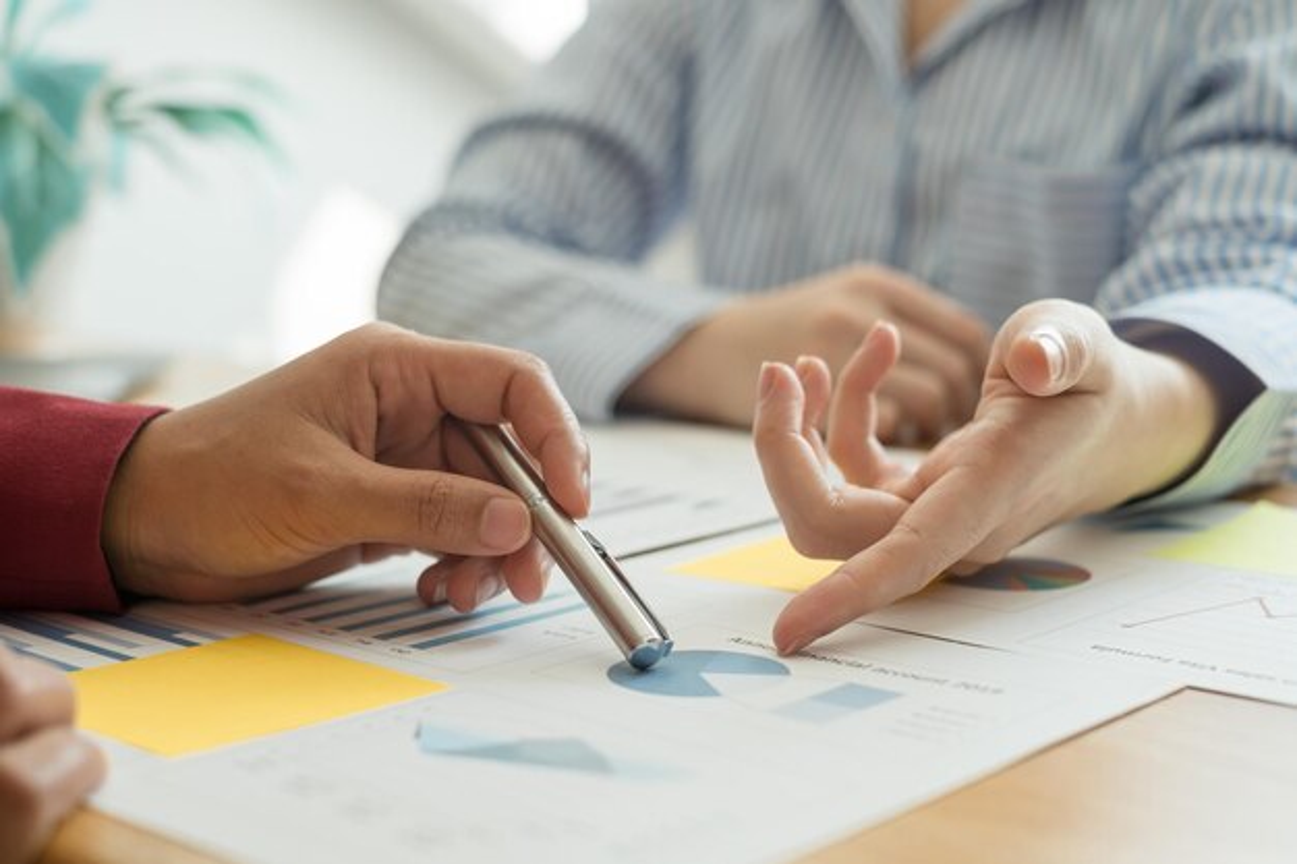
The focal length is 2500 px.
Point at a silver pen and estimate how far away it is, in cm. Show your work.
Location: (577, 552)
Edges: (473, 423), (659, 659)
Apparent size = sqrt((659 - 473)^2 + (659 - 423)^2) = 300 px
Physical size ≈ 8.0 cm
Distance from the camera = focal length * physical size / apparent size = 2500 * 8.0 / 300 = 66.7 cm
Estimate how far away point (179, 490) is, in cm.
69.7
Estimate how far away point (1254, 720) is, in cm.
60.2
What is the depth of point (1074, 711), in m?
0.600
